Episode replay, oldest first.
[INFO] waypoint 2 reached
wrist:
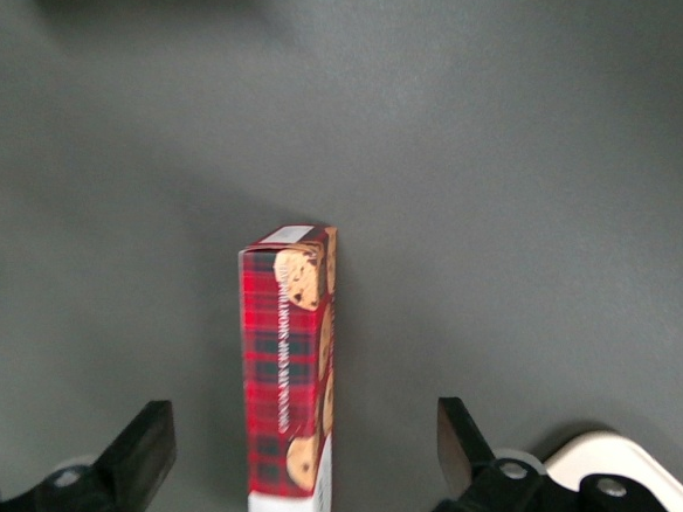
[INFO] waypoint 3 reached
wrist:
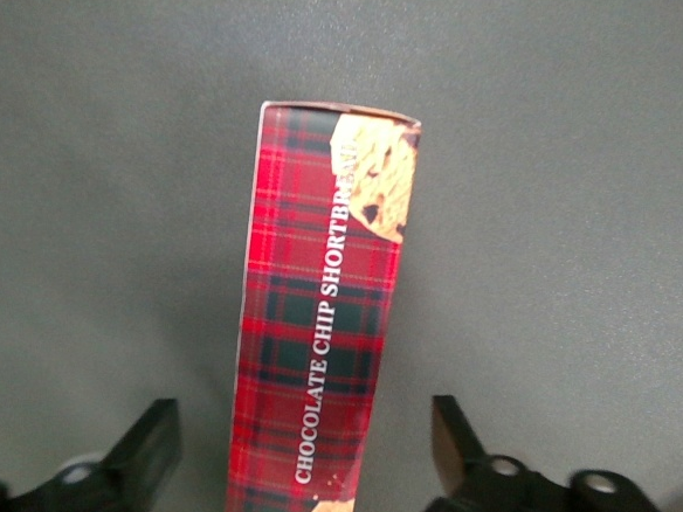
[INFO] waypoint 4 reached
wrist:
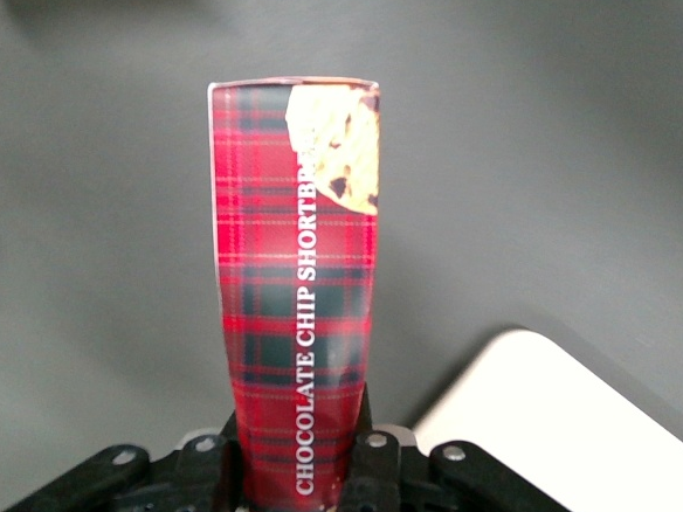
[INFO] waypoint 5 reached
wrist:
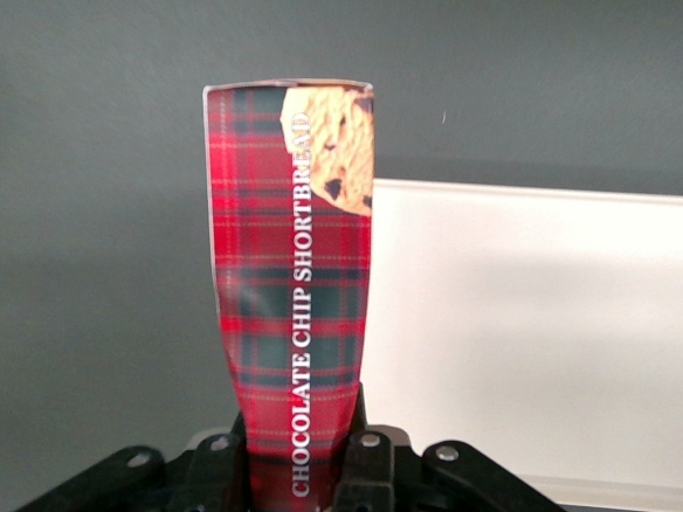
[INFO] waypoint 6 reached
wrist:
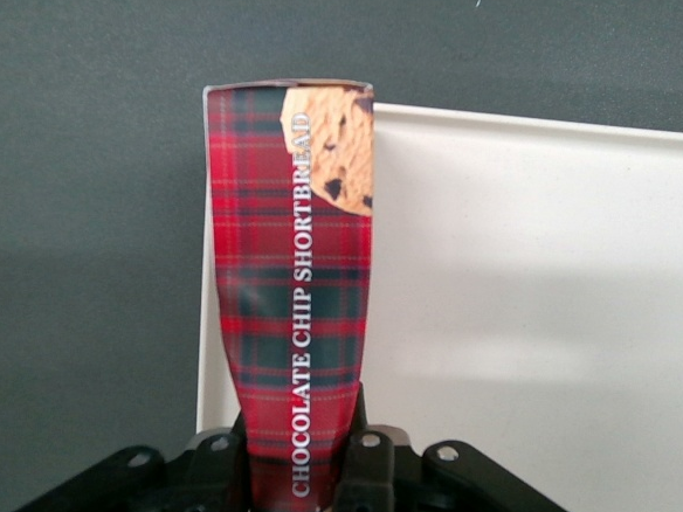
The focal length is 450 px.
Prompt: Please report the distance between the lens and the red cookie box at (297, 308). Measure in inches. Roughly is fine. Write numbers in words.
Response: Four inches

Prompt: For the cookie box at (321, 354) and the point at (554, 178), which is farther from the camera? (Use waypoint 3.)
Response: The point at (554, 178)

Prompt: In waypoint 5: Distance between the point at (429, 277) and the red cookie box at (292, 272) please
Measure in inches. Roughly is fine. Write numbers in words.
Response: Eleven inches

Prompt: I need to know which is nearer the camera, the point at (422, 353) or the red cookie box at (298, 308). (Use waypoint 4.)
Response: The red cookie box at (298, 308)

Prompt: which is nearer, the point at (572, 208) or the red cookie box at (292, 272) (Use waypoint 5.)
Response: The red cookie box at (292, 272)

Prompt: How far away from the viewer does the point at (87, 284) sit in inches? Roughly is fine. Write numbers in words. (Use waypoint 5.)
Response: Fifteen inches

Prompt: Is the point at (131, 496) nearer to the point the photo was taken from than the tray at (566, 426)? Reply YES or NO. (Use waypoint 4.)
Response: YES

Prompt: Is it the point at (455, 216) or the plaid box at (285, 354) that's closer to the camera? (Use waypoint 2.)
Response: The plaid box at (285, 354)

